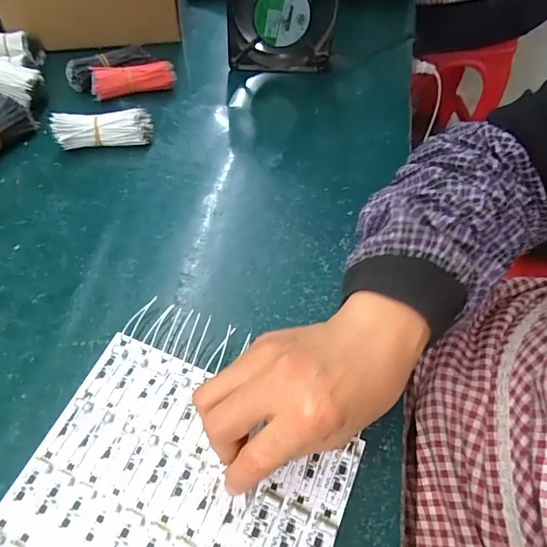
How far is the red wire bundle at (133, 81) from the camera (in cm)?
48.9
